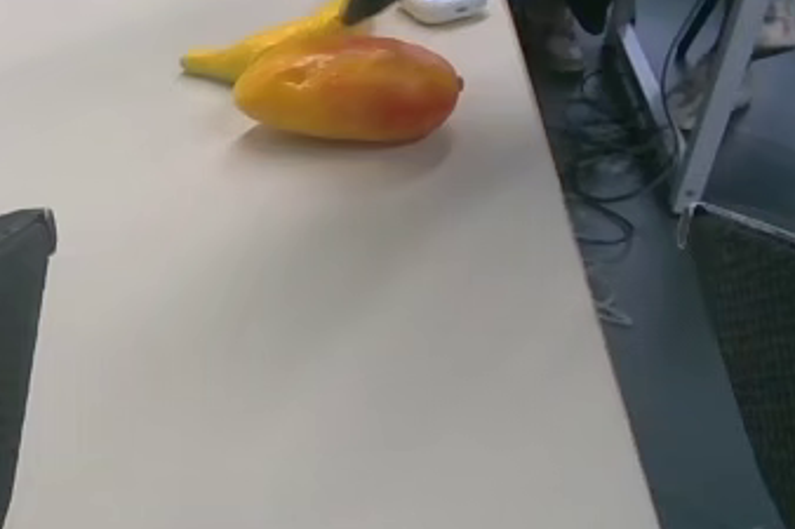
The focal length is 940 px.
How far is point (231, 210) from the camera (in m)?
0.407
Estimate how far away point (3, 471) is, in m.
0.084
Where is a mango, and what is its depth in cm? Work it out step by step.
Pixel: (344, 85)
Edge pixels: (239, 80), (457, 95)
Size in the image = √((457 − 239)² + (95 − 80)²) = 219 px
True size ≈ 10.5 cm
Distance = focal length × true size / size in the image = 940 × 10.5 / 219 = 45.1 cm
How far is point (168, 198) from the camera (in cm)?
41.5
